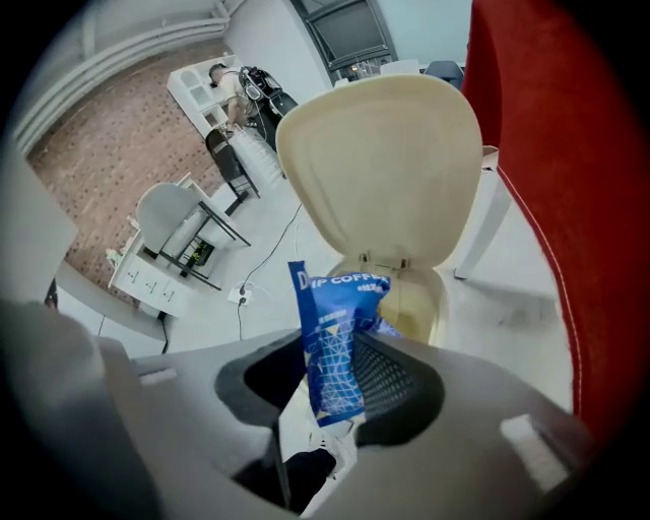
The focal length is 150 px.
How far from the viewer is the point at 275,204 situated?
4.698 feet

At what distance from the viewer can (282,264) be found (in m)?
0.917

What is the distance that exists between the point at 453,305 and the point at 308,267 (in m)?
0.695

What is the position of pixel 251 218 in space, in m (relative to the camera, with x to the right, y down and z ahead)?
(-0.812, -0.364, 1.482)

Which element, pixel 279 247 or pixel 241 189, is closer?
pixel 279 247

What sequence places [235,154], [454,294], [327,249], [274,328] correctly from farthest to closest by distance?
[235,154] → [327,249] → [274,328] → [454,294]

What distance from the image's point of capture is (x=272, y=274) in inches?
35.55

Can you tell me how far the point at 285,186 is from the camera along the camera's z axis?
1.596 metres

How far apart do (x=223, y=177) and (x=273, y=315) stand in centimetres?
190.1

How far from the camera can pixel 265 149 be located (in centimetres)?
150.0

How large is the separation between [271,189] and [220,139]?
2.720 ft

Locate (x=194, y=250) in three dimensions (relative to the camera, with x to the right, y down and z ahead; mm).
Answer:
(-1633, -39, 1509)

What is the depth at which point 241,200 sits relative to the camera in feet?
6.333

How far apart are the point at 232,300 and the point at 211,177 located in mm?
1702

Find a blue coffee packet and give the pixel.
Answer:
(339, 346)

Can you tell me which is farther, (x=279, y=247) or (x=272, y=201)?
(x=272, y=201)

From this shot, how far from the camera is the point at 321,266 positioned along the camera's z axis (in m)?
0.797

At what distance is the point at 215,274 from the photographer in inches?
46.48
